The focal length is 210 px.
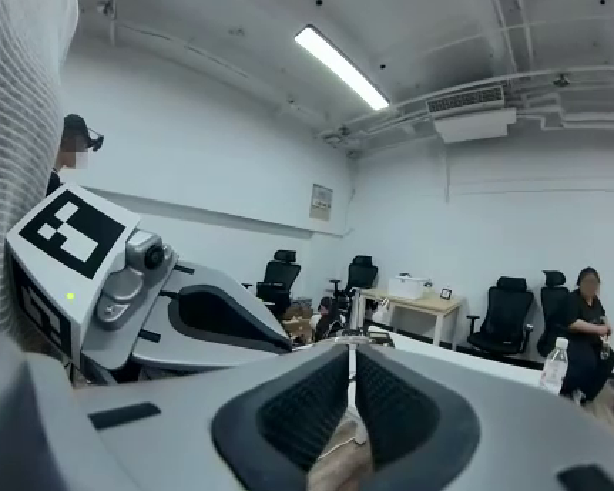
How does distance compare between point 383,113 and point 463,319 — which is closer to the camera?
point 463,319

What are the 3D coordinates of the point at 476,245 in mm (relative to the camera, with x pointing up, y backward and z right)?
(-7, -2238, 2151)

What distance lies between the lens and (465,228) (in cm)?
237.7

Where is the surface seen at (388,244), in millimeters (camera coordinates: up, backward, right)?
(21, -3288, 1296)

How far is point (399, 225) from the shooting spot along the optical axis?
10.372 feet

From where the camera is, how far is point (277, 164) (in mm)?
3064

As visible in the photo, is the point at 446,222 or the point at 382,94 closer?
the point at 382,94

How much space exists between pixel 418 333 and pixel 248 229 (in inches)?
111.95

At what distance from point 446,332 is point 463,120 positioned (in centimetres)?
274.1

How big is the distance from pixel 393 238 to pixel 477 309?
162.1 cm

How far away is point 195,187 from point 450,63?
11.137ft

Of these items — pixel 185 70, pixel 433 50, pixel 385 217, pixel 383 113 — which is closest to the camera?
pixel 433 50

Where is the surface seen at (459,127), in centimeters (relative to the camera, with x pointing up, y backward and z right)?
(148.1, -203.0, 181.8)

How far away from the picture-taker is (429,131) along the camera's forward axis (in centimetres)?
280.9

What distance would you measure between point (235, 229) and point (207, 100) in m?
1.706

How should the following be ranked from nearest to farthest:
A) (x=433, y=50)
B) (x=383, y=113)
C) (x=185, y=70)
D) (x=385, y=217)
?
(x=433, y=50) < (x=185, y=70) < (x=383, y=113) < (x=385, y=217)

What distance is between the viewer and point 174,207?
2.393 metres

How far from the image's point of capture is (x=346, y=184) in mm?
3963

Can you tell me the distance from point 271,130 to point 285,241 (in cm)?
166.0

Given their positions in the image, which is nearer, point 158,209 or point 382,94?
point 382,94

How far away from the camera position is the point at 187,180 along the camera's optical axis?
2400 millimetres

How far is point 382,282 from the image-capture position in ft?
10.799

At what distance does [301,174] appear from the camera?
3.330m
